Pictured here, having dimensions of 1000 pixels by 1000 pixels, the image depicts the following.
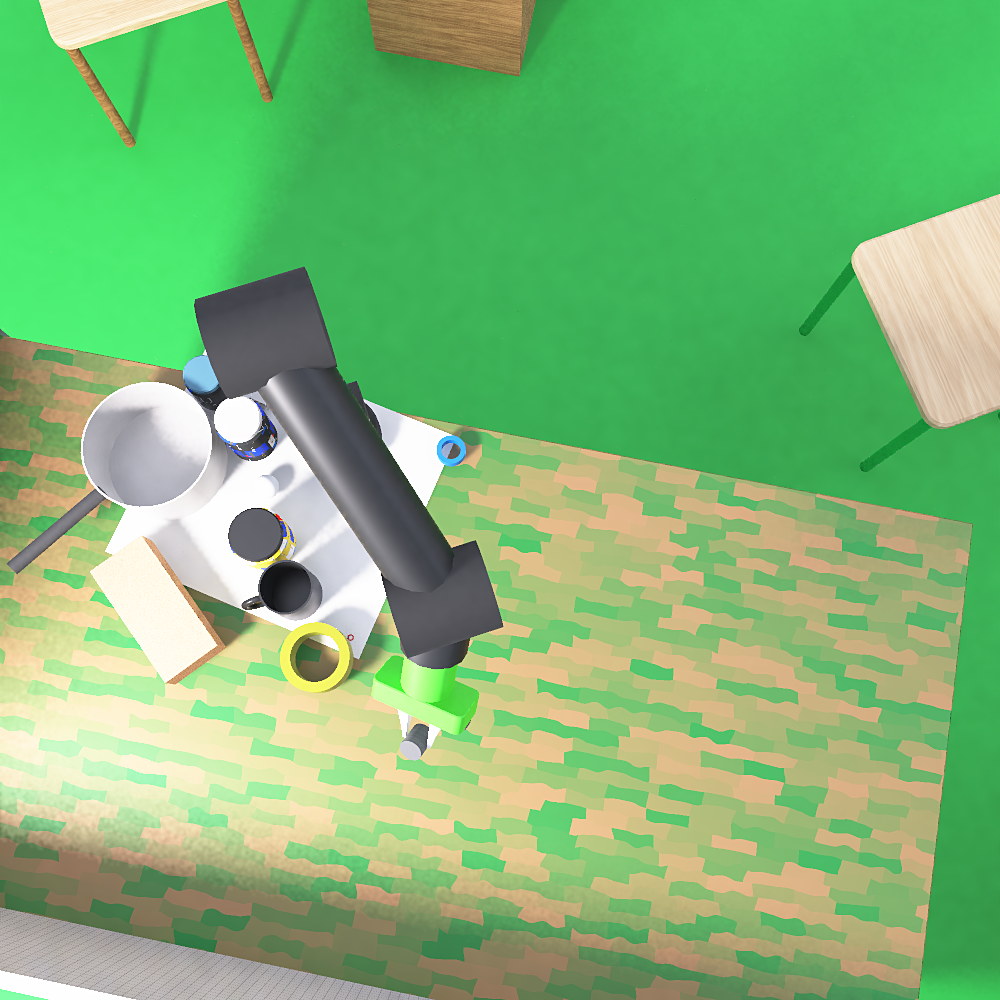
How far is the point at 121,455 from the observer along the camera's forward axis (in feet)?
5.946

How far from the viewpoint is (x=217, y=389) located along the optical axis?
175.4 centimetres

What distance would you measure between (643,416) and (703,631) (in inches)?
43.78

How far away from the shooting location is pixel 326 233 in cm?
289.0

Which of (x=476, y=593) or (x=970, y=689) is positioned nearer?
(x=476, y=593)

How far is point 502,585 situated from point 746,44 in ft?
6.405

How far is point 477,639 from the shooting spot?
176.0 cm

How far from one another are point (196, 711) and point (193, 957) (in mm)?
356

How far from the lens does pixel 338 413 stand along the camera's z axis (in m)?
1.104

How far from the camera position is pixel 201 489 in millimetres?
1729

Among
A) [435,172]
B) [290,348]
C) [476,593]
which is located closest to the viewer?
[290,348]

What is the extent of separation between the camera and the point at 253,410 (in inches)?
66.98

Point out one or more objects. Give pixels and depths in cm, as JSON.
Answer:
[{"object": "jar", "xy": [261, 538], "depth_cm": 168.6}]

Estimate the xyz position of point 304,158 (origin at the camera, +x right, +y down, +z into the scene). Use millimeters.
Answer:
(-515, -899, 2933)

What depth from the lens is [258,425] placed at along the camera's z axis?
5.570ft

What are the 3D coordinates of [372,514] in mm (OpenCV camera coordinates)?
(-131, 15, 1144)

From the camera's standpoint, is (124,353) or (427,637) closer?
(427,637)

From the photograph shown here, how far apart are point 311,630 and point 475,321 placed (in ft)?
4.353
